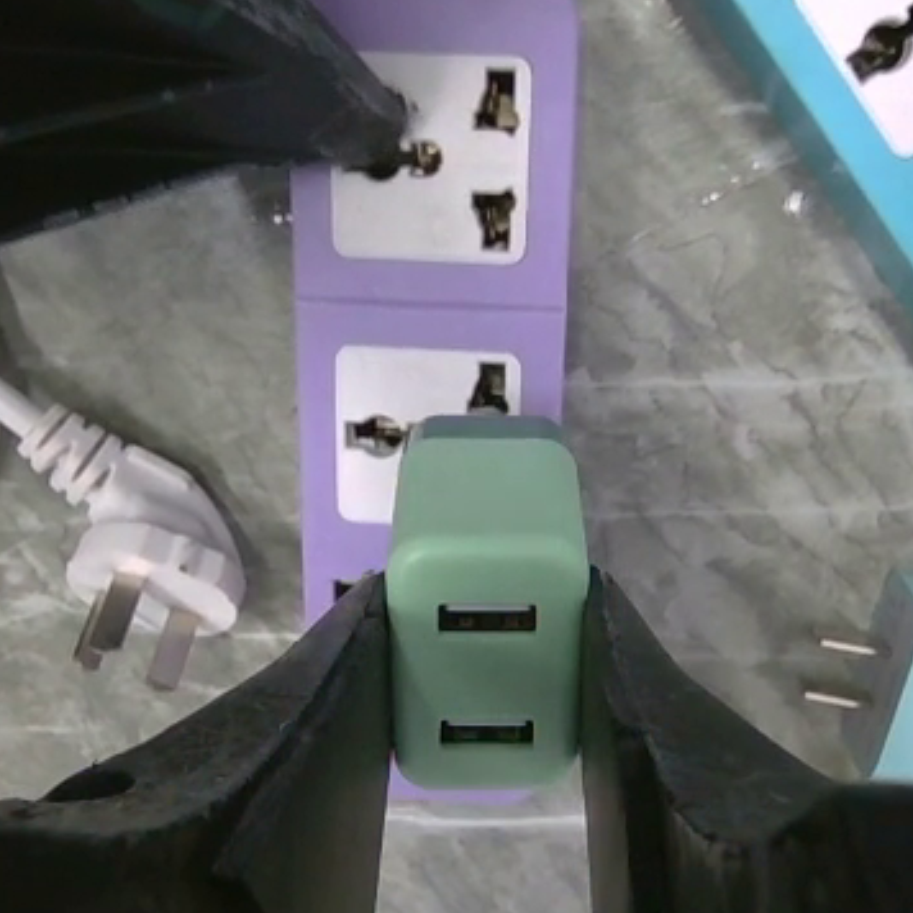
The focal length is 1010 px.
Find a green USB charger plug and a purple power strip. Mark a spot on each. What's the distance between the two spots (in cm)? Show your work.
Green USB charger plug: pixel (485, 711), depth: about 9.4 cm
Purple power strip: pixel (434, 247), depth: about 17.5 cm
Offset in the image plane: about 6.2 cm
Depth offset = 17.5 - 9.4 = 8.1 cm
Distance = sqrt(offset in the image plane^2 + depth offset^2) = sqrt(6.2^2 + 8.1^2) = 10.2 cm
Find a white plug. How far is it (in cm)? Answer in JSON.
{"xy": [144, 593], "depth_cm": 20.8}
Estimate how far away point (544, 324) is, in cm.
17.7
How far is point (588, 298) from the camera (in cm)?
20.6
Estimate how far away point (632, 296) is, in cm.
20.5
